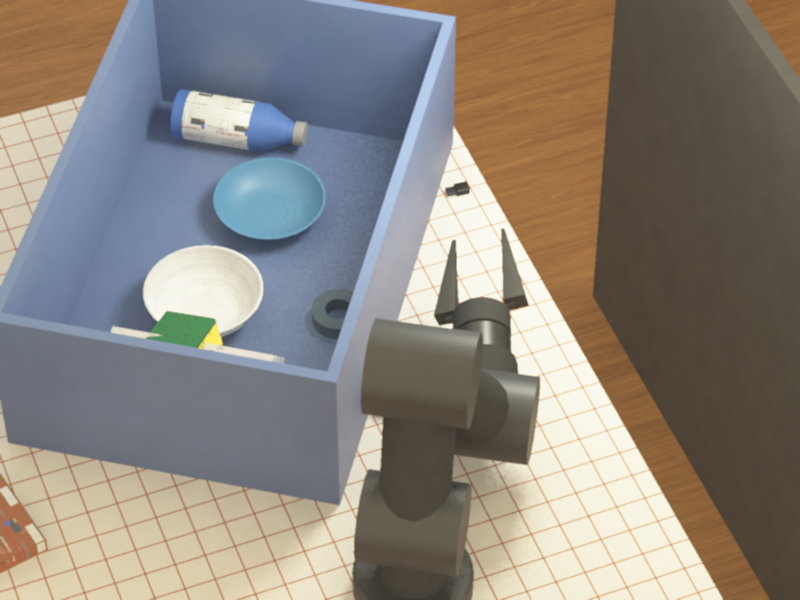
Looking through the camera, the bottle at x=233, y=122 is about 3.40 metres away.
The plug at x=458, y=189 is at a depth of 3.39 metres.
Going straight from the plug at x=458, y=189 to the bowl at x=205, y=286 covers 0.35 metres.
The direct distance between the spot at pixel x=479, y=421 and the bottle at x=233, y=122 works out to 0.68 metres.
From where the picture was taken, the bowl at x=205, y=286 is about 3.28 metres away.
